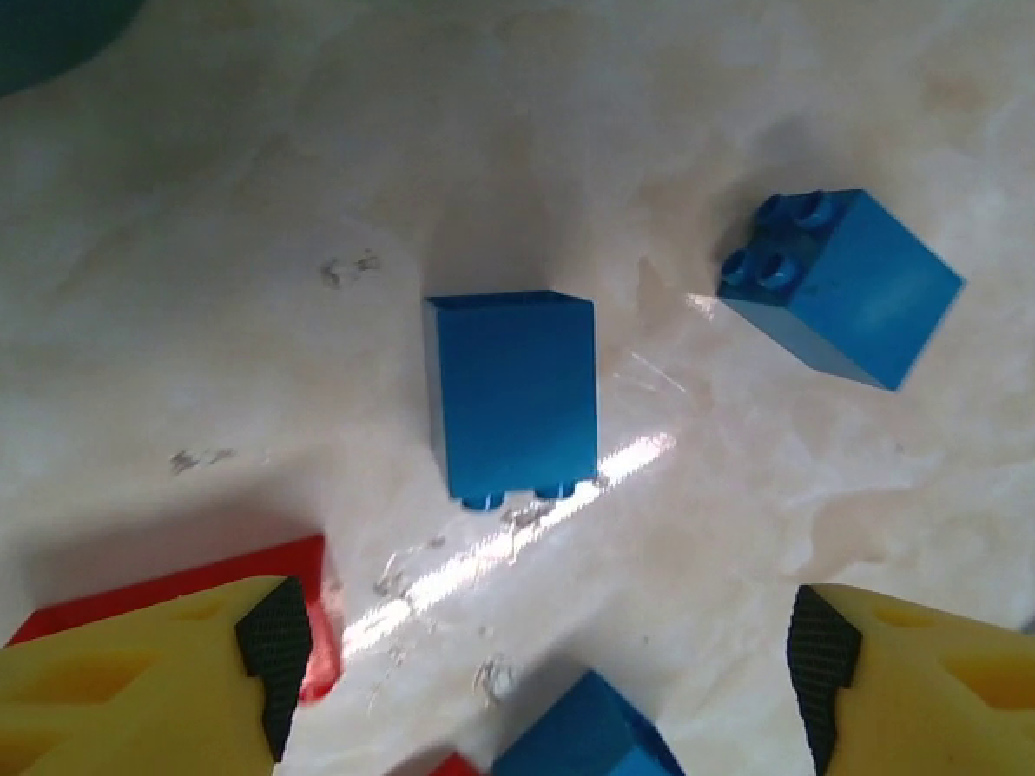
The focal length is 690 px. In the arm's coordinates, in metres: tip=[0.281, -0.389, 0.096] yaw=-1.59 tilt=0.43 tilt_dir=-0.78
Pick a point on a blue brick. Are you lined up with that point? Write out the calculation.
Blue brick: at (511, 394)
Where the gripper would land: (479, 500)
Gap right in the picture ≈ 0.007 m
Gap up in the picture ≈ 0.022 m
Picture right, in the arm's axes = (cos(yaw), sin(yaw)) = (cos(-1.59), sin(-1.59)) = (-0.019, -1.000)
Picture up, in the arm's axes = (-sin(yaw), cos(yaw)) = (1.000, -0.019)
Move = gap right · picture right + gap up · picture up = 0.007 · (-0.019, -1.000) + 0.022 · (1.000, -0.019) = (0.022, -0.007) m
New position = tip + move = (0.281, -0.389) + (0.022, -0.007) = (0.303, -0.396) m
Distance to move = √(0.022² + (-0.007)²) = 0.023 m
Lined up (within 0.02 m)? 0.023 ≥ 0.02, so no
